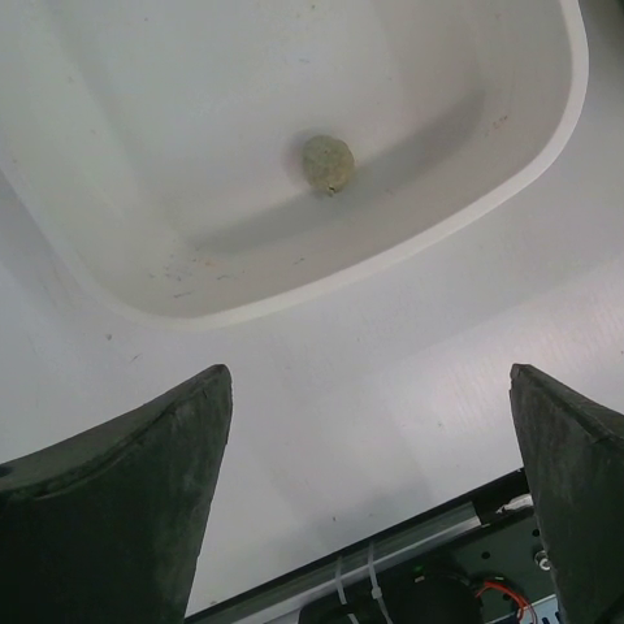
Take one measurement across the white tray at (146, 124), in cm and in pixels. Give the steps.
Physical size ≈ 26.0 cm
Opposite edges: (0, 164), (549, 164)
Size in pixels = 549 - 0 = 549 px
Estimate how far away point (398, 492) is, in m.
0.36
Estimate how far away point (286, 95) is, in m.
0.30
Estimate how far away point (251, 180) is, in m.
0.31
